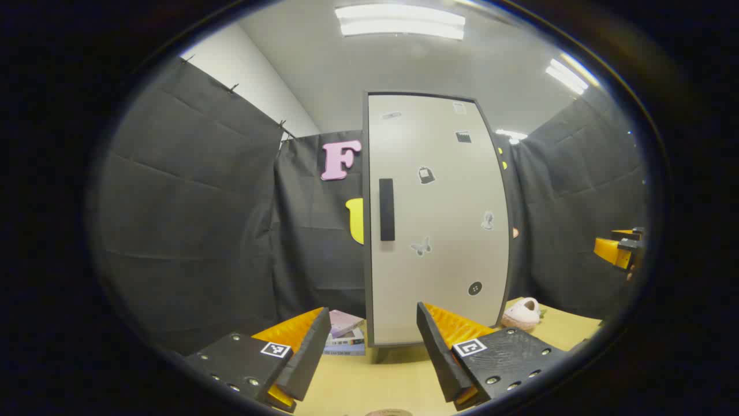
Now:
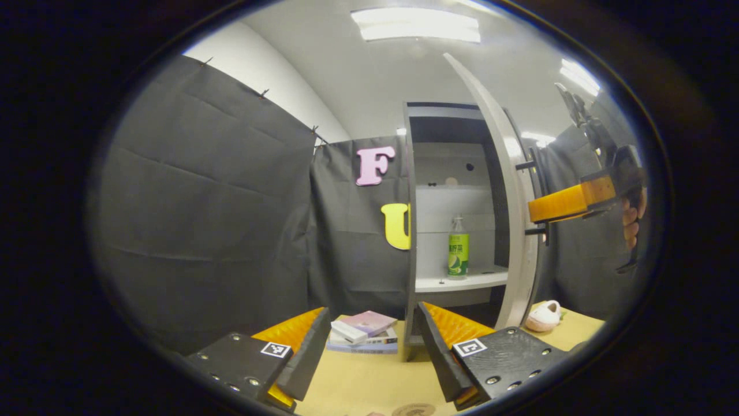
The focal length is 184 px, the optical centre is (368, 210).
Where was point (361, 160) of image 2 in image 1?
[326, 154]
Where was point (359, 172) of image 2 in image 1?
[324, 166]
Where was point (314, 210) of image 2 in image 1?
[278, 206]
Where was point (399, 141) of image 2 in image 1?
[366, 135]
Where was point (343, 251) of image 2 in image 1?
[308, 247]
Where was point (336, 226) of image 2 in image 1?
[300, 222]
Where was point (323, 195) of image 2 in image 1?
[286, 191]
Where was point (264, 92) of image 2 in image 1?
[234, 87]
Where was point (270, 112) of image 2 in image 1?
[238, 106]
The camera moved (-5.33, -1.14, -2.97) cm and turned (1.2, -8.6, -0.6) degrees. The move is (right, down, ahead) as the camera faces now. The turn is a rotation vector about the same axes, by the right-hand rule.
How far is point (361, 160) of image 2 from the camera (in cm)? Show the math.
Match in image 1: (326, 154)
Lens distortion: too large to triangulate
Depth by eye ≈ 141.8 cm
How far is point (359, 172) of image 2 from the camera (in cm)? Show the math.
Match in image 1: (324, 166)
Lens distortion: too large to triangulate
Depth by eye ≈ 138.9 cm
